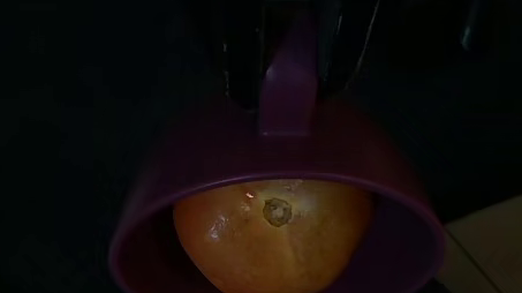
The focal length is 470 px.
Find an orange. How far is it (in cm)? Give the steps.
Pixel: (272, 239)
Opposite edges: (183, 248), (365, 234)
Size in pixels = √((365 − 183)² + (248 − 234)²) = 183 px
True size ≈ 5.7 cm
Distance = focal length × true size ÷ size in pixels = 470 × 5.7 ÷ 183 = 14.6 cm
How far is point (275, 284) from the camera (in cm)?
14.1
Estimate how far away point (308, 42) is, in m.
0.085
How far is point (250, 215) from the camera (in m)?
0.131
